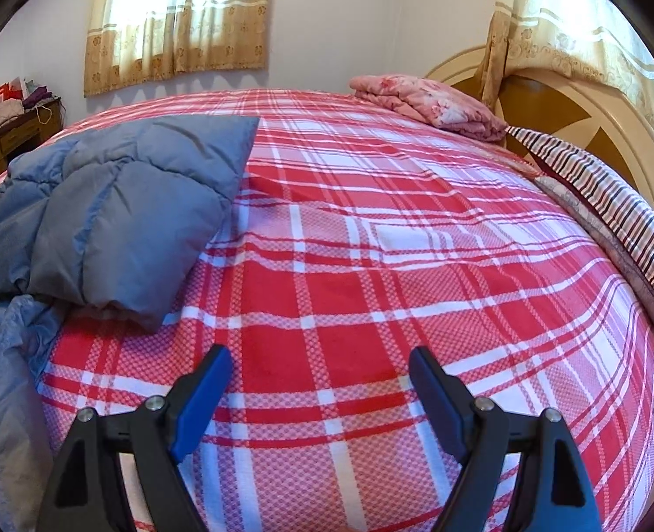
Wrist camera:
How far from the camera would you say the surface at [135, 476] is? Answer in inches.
2.3
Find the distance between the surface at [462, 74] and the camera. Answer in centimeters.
98.3
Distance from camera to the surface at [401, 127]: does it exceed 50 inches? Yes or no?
No
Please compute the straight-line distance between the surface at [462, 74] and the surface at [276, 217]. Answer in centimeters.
143.1
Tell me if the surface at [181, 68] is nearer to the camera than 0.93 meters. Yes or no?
No
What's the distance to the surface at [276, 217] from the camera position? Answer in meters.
0.196
